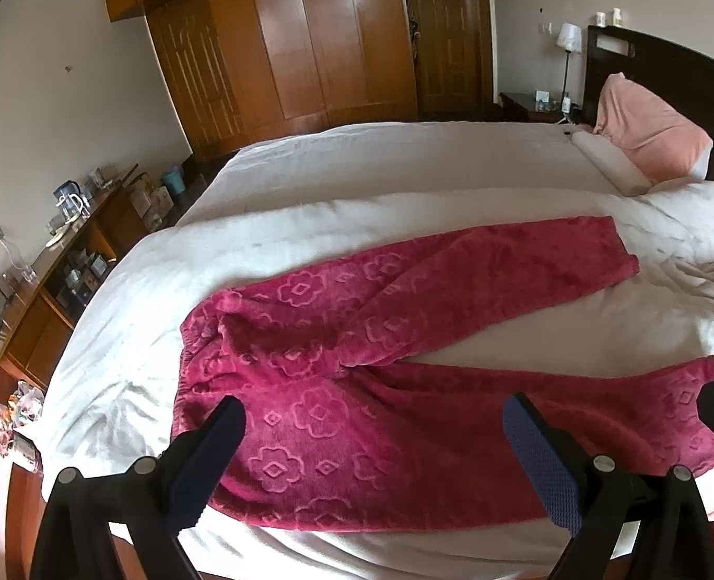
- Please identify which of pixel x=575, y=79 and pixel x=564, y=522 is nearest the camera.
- pixel x=564, y=522
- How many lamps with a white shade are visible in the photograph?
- One lamp.
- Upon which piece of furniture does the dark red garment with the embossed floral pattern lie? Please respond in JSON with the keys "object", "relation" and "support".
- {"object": "dark red garment", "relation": "on", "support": "bed"}
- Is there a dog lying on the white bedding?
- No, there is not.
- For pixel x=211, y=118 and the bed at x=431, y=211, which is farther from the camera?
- pixel x=211, y=118
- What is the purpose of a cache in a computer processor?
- A cache stores frequently used data close to the processor so that it can be accessed more quickly than from main memory.
